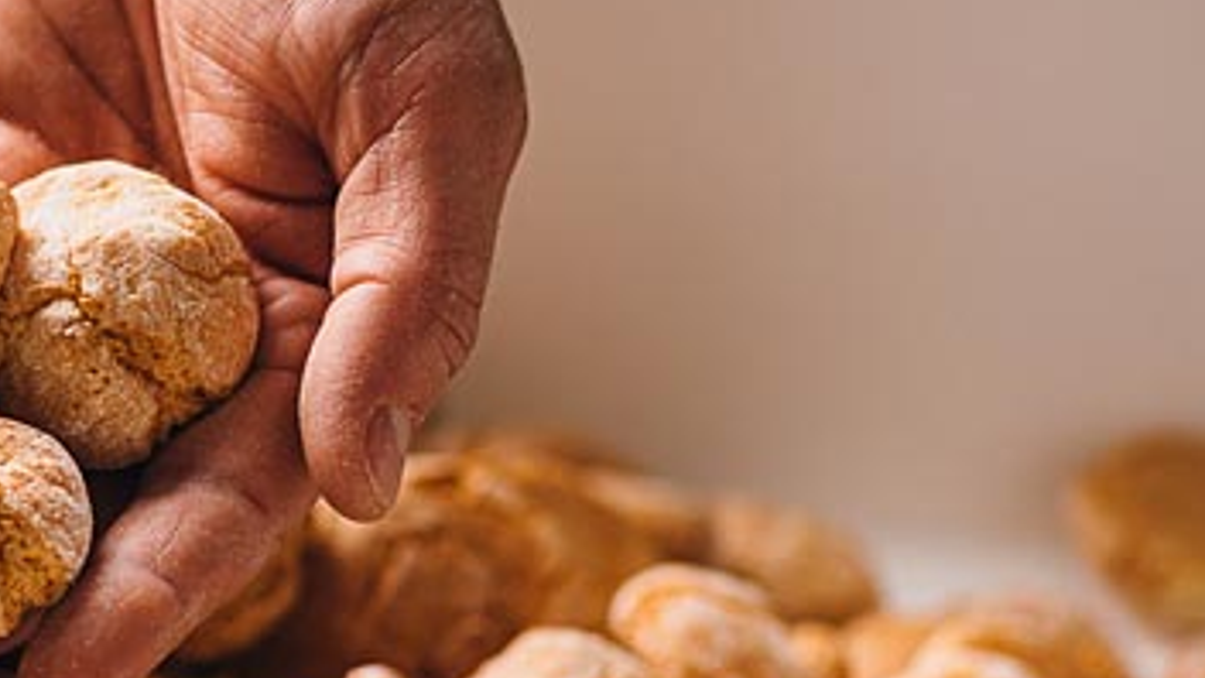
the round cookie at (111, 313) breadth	4 centimeters.
